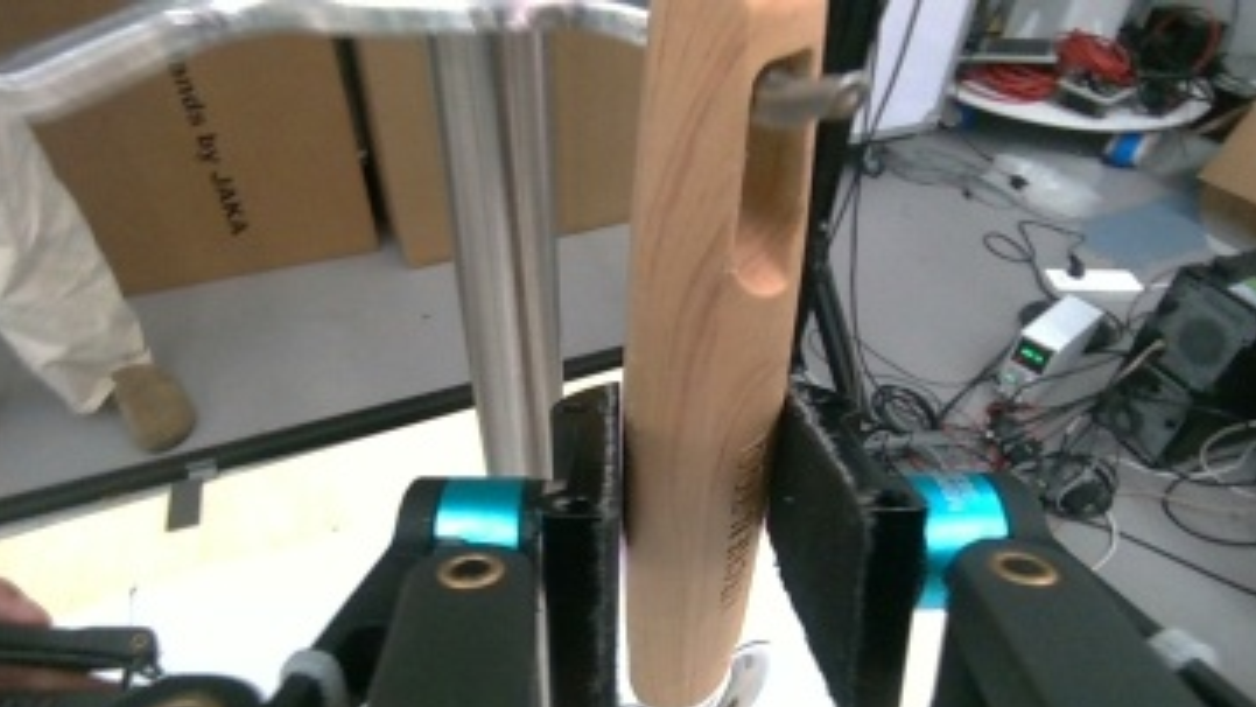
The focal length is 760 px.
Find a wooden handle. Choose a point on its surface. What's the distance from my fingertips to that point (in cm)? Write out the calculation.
Where the fingertips would meet: at (678, 463), depth ≈ 11.2 cm
Wooden handle: at (718, 166), depth ≈ 8.0 cm
Ahead = object depth − fingertip depth = 8.0 − 11.2 = -3.2 cm
Right of the fingertips ≈ 0.2 cm
Down from the fingertips ≈ -3.3 cm
Total distance = √(ahead² + right² + down²) = √((-3.2)² + 0.2² + (-3.3)²) = 4.6 cm
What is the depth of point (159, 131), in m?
1.489
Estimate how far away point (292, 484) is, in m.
0.543
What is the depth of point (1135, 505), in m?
1.363
